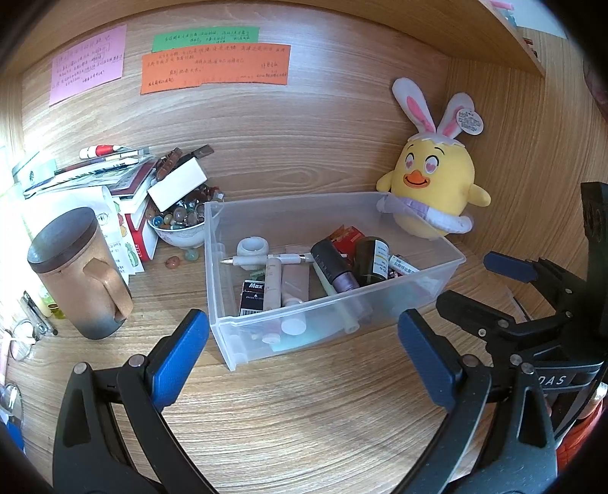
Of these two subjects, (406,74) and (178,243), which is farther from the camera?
(406,74)

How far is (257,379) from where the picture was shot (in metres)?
0.17

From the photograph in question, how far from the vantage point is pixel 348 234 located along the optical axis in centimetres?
30.1

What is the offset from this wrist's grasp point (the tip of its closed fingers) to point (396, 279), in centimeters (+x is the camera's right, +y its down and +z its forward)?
(7.6, -0.8, 4.9)

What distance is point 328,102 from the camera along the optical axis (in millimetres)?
307

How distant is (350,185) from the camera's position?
1.353 ft

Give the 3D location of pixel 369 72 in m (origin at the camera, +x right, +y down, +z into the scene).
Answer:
(0.106, -0.278, 0.289)

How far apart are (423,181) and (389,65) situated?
0.689ft

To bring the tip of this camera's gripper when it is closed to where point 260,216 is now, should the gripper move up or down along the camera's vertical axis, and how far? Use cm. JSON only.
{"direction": "up", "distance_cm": 7.0}

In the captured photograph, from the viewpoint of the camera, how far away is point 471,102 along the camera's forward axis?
0.904 ft

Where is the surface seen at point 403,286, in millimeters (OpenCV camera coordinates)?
(85, 35, 186)

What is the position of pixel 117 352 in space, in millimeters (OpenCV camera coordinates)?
(-186, 106, 159)

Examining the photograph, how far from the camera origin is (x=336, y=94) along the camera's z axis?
302 mm

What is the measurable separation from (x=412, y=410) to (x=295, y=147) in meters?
0.37

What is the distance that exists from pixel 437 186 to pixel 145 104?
431 mm

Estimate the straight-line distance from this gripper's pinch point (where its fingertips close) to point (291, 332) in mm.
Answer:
48

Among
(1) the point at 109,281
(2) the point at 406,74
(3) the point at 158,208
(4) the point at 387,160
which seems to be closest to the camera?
(1) the point at 109,281

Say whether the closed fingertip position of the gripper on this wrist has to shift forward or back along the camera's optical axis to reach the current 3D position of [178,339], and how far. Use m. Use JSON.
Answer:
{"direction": "back", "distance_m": 0.052}

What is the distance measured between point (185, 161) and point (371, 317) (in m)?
0.27

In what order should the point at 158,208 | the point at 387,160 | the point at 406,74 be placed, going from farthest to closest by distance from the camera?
the point at 387,160, the point at 406,74, the point at 158,208

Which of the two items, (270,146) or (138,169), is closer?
(138,169)

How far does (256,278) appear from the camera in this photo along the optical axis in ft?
0.80

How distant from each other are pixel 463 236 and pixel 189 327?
0.46 metres

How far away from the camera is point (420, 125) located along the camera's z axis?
1.101 feet

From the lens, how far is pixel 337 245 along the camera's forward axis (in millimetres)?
283

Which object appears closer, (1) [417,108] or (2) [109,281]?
(2) [109,281]

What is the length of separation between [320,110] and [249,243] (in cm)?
22.5
